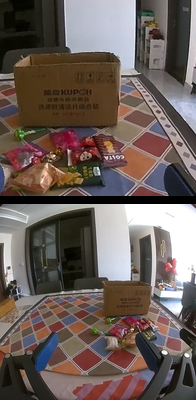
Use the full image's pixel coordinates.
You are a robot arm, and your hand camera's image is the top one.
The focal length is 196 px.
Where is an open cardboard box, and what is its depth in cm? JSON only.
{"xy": [67, 90], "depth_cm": 41.6}
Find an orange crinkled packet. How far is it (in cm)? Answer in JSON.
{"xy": [38, 176], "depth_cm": 26.3}
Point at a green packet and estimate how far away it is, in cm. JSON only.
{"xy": [80, 175], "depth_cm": 30.7}
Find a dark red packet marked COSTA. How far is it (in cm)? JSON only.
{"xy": [110, 151], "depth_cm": 36.2}
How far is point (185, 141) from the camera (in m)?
0.39
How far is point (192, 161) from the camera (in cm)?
32.9
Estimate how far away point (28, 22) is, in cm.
180.7
